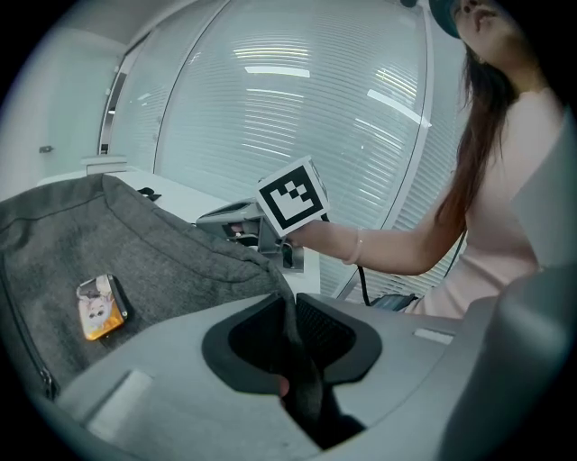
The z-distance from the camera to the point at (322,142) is 38.6 centimetres.
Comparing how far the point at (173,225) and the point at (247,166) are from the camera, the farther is the point at (247,166).
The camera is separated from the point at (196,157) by 47.4 centimetres.
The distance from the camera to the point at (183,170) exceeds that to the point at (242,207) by 29.8 centimetres.
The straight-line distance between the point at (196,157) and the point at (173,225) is 49.4 centimetres.
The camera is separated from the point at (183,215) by 29.2 centimetres.
